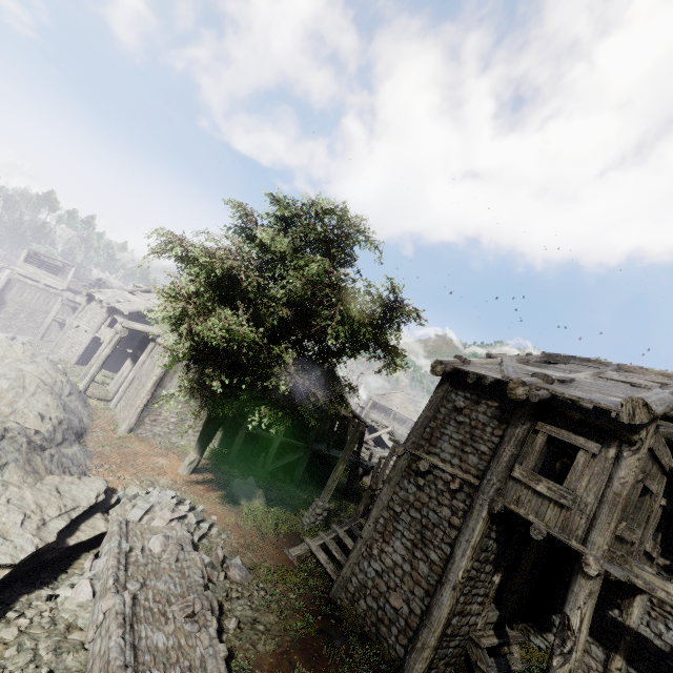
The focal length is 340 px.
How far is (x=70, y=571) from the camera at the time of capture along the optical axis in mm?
7613

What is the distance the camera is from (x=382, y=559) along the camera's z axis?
9.29 meters

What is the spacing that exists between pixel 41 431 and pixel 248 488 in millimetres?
8023

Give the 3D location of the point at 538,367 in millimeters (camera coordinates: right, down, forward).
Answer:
(7120, 1091, 11836)

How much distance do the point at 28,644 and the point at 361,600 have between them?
279 inches

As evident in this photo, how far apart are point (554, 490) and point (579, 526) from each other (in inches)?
29.5

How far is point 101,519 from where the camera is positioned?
30.0ft

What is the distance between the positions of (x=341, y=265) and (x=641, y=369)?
35.8 ft

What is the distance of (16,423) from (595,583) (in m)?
16.5

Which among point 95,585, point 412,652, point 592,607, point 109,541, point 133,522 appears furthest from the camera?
point 133,522

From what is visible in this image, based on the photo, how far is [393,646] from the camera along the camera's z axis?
8.06m

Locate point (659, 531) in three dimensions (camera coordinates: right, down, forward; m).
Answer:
(8.57, 5.17, 8.92)

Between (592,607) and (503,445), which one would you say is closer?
(592,607)

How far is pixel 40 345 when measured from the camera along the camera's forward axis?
3456 cm

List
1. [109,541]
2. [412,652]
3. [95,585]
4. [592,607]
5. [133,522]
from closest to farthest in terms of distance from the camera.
1. [592,607]
2. [95,585]
3. [412,652]
4. [109,541]
5. [133,522]

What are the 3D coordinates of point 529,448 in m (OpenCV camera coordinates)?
(4.82, 2.80, 8.41)

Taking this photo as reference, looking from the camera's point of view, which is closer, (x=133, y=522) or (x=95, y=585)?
(x=95, y=585)

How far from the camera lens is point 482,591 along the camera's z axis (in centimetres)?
859

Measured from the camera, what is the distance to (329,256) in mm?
13305

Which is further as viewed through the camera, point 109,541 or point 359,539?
point 359,539

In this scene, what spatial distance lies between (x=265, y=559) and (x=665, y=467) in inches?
441

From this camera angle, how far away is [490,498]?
825 cm

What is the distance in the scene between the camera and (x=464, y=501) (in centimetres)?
866
